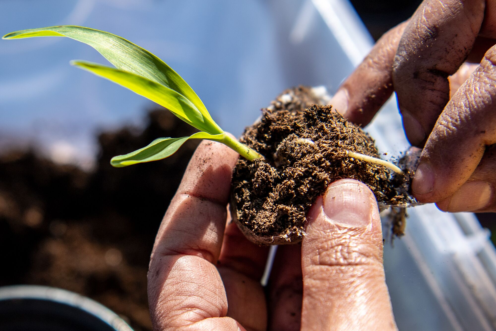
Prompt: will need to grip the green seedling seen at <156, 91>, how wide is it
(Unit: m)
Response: 0.028 meters

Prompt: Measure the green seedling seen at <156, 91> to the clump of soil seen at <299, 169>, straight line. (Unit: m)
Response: 0.042 meters

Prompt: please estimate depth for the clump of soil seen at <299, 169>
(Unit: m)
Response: 0.100 meters

